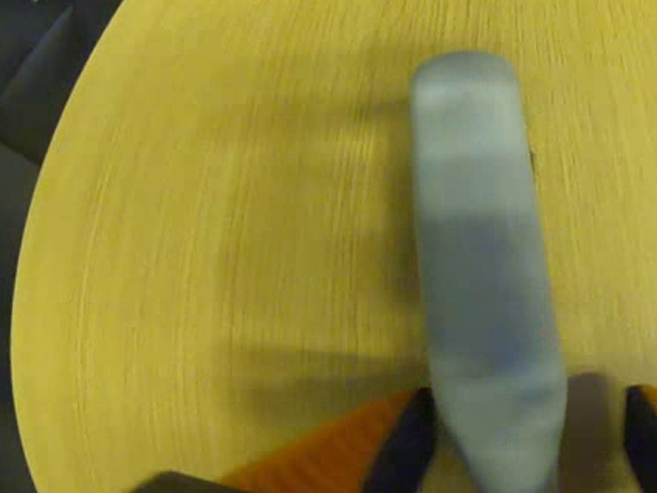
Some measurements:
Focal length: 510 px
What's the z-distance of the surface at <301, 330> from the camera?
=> Somewhere near 7.7 in.
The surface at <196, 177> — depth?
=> I'd say 9.6 in.
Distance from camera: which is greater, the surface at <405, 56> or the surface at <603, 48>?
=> the surface at <405, 56>
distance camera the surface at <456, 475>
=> 5.9 in or so.
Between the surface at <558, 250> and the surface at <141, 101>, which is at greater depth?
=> The surface at <141, 101> is further away.
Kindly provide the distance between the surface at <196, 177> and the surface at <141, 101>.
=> The distance is about 3.6 in.
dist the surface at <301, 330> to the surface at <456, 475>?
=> They're about 3.3 in apart.
